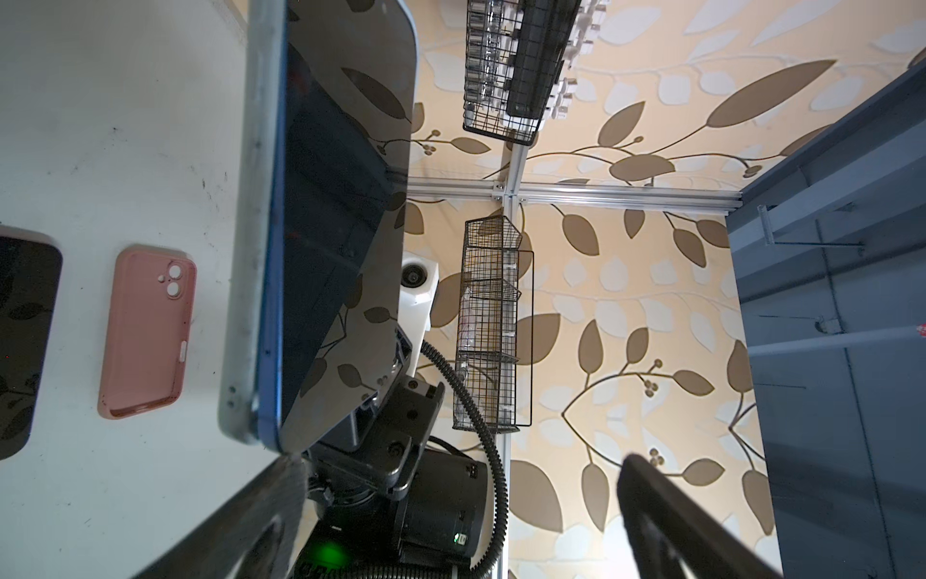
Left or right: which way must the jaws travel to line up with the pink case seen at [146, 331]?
left
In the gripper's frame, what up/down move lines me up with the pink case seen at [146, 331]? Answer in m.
0.097 meters down
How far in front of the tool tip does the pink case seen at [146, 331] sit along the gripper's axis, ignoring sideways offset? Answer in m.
0.213 meters
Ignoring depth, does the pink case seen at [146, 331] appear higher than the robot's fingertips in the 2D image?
yes
